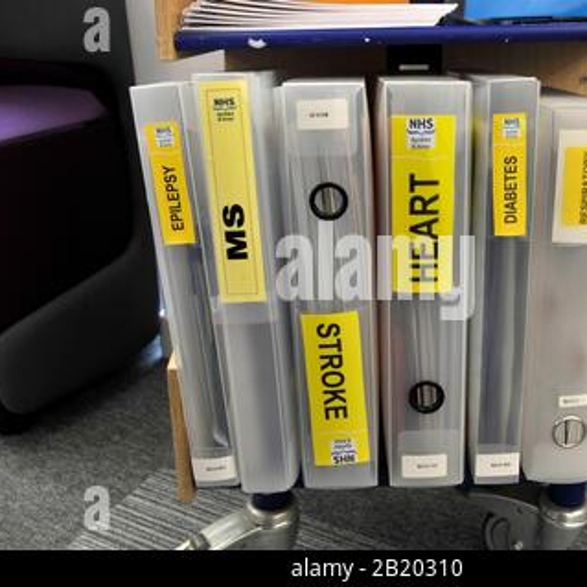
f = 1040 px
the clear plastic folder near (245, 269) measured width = 5.0 centimeters
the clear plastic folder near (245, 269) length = 31.3 centimeters
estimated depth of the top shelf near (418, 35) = 78.1 centimeters
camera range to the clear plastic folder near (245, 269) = 77.9 centimeters
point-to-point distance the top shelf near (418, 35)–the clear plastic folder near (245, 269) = 21.8 centimeters
